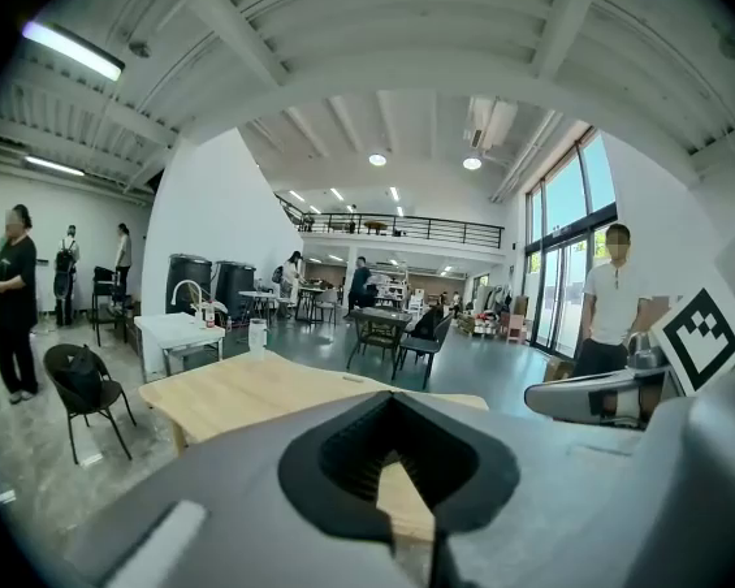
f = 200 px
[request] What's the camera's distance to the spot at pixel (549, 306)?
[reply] 3.25 m
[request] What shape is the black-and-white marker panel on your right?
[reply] It is a square, tilted so that it looks like a diamond.
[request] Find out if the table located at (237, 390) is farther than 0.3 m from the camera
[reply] yes
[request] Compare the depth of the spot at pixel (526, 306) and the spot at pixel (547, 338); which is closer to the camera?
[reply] the spot at pixel (547, 338)
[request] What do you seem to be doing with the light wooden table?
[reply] Facing it, with nothing clearly underway
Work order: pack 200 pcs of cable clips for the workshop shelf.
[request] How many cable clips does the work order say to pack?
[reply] The work order says to pack 200 pcs of cable clips.
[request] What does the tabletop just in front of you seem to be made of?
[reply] It seems to be made of light-coloured wood.
